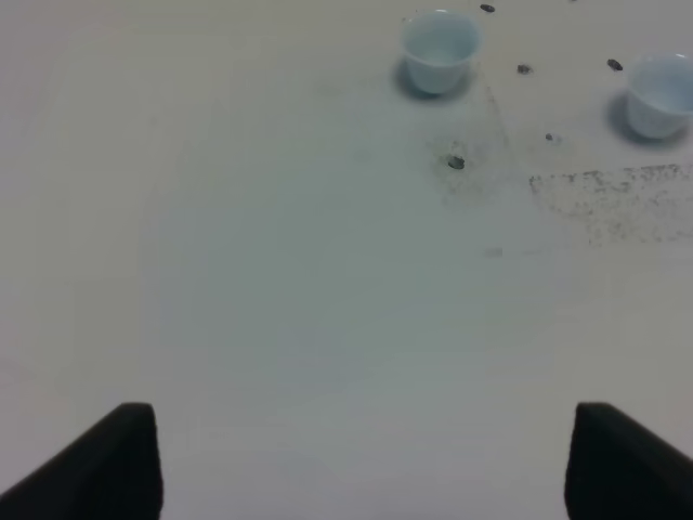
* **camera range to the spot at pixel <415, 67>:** 48 cm
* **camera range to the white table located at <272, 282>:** 41 cm
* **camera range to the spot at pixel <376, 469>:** 35 cm
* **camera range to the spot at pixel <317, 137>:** 48 cm
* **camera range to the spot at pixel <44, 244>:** 43 cm
